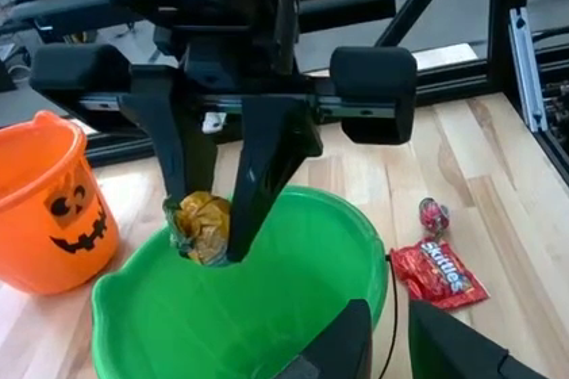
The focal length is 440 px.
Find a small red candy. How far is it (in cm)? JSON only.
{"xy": [433, 215], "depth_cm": 41.0}
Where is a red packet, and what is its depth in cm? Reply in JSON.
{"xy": [437, 275], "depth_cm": 37.8}
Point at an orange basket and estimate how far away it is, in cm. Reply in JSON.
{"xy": [7, 209], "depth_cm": 35.6}
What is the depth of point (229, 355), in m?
0.338
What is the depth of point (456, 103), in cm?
59.7
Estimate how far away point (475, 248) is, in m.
0.409
